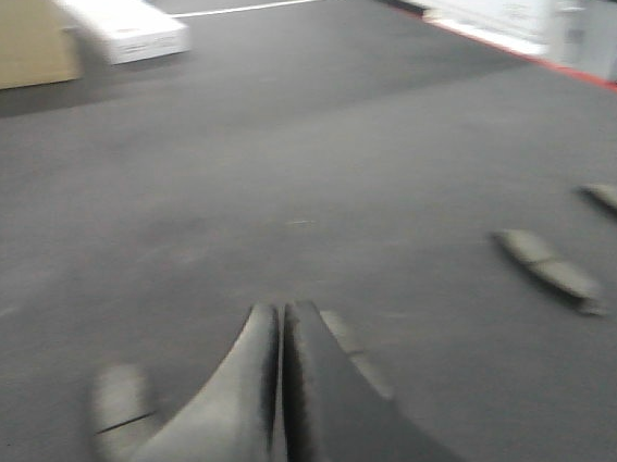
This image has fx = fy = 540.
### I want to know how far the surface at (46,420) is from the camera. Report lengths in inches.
14.2 in

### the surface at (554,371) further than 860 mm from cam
No

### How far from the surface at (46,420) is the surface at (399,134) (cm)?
54.1 cm

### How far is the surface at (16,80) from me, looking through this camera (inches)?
33.0 in

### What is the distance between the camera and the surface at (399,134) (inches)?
28.7 in

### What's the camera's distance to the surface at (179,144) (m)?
0.695 m

